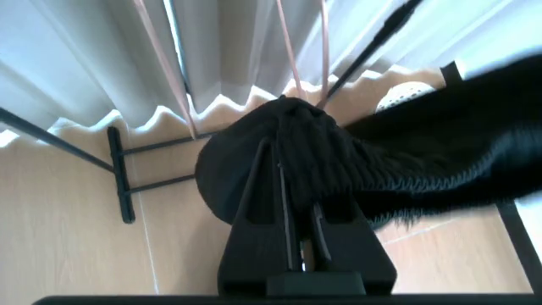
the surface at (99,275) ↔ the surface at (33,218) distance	33.5 centimeters
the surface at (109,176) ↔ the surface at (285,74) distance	83.1 centimeters
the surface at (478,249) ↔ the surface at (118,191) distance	167.6 centimeters
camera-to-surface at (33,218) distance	104.1 centimeters
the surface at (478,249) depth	134.3 centimeters
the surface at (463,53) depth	139.4 centimeters
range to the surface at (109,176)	112.7 centimeters
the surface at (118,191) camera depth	109.0 centimeters
